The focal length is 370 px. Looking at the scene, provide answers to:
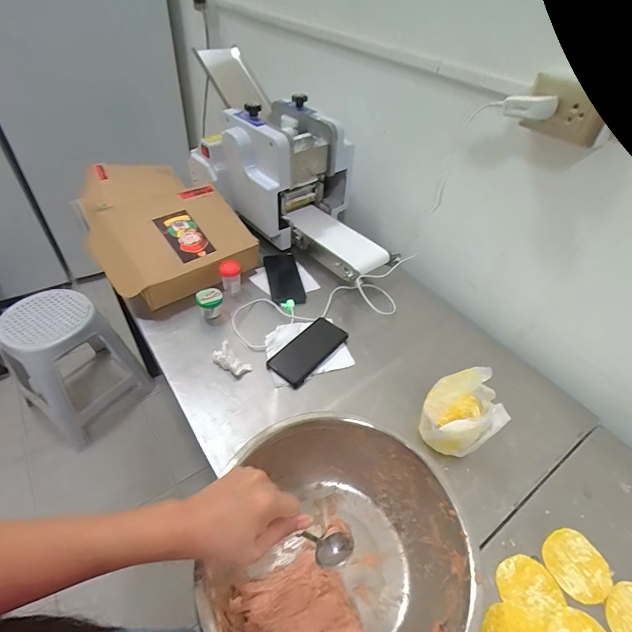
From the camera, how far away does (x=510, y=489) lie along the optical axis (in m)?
0.562

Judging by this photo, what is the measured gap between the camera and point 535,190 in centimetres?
65.4

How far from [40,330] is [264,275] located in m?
0.845

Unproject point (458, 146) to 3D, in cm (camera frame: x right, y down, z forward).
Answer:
(24.6, -29.3, 64.5)

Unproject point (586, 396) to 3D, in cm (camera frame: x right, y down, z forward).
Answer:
(50.4, 15.0, 69.3)

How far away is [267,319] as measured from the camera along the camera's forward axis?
760 mm

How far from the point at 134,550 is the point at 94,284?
6.410ft

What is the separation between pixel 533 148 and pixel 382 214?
0.459 meters

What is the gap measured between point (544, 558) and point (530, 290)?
0.449 m

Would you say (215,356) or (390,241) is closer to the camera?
(215,356)

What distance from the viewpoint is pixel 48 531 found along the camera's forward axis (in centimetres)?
30.1

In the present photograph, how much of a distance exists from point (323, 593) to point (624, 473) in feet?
1.667

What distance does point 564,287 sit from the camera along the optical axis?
68.5cm

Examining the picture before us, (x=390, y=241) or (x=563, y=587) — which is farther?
(x=390, y=241)

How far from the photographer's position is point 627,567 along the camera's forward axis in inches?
19.52

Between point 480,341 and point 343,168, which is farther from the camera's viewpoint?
point 343,168

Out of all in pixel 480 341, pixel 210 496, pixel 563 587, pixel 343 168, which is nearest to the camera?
pixel 210 496

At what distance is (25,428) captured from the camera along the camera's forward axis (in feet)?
4.382

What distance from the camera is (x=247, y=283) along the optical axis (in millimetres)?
837

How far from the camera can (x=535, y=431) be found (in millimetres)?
633

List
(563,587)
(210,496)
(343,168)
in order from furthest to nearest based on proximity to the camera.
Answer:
(343,168) > (563,587) > (210,496)

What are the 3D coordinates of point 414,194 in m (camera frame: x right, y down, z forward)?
(0.266, -0.327, 1.002)

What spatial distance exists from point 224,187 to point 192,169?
87 millimetres
